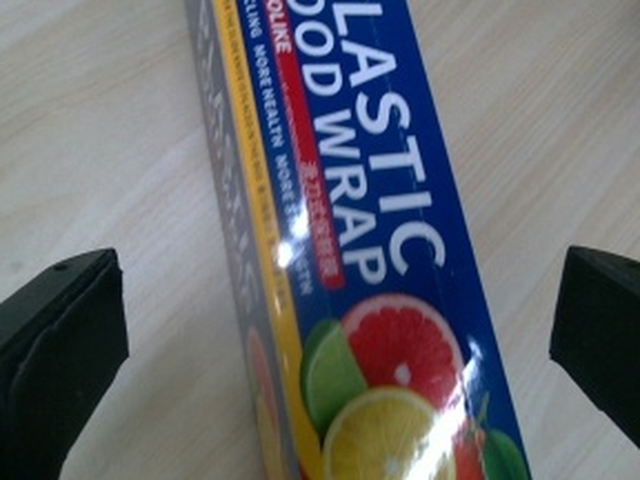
What's the range from the camera to the point at 132,332, in millimeters? A rough figure will do.
Somewhere near 142 mm.
From this vantage point, how far off is the point at 630,105, in millimeters? A rough figure will do.
It's 212 mm away.
Distance to the point at 516,458 exceeds distance to the point at 632,385 by how much, in millimeters? A rough figure will do.
Approximately 30 mm.
Tell me the distance from the camera to the point at 150,463. I need it in millimeters. A rough figure will do.
Its depth is about 136 mm.
Which lies at the greater depth: the point at 14,327 or the point at 594,12?
Probably the point at 594,12.
Determine the distance from the point at 150,463 to the point at 516,458. I need it in millimeters. A rough figure will do.
approx 98 mm
